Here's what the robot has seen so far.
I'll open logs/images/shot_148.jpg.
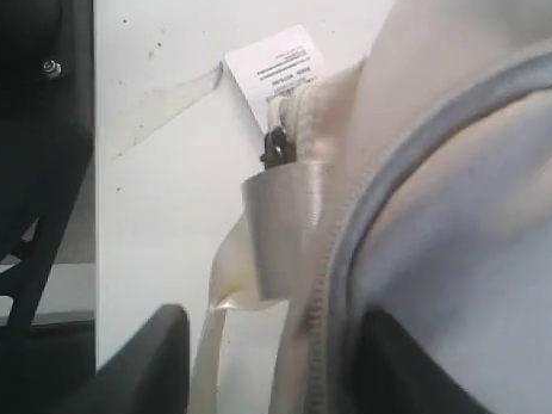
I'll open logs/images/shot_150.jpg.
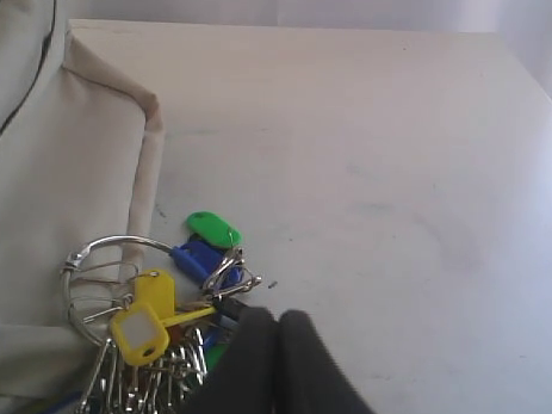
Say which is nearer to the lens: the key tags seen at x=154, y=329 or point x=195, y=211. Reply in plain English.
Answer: The key tags seen at x=154, y=329 is closer to the camera.
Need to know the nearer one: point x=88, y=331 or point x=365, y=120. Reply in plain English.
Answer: I'd say point x=88, y=331.
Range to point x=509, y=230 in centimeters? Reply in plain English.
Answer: That's 40.1 cm.
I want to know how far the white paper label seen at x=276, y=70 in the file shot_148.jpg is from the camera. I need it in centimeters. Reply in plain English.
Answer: The white paper label seen at x=276, y=70 in the file shot_148.jpg sits about 31.1 cm away.
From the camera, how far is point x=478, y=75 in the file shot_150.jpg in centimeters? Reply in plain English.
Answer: Roughly 60.1 cm.
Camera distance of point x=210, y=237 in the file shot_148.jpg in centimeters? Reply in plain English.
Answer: I'd estimate 29.2 cm.
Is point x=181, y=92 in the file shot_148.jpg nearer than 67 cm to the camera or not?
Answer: yes
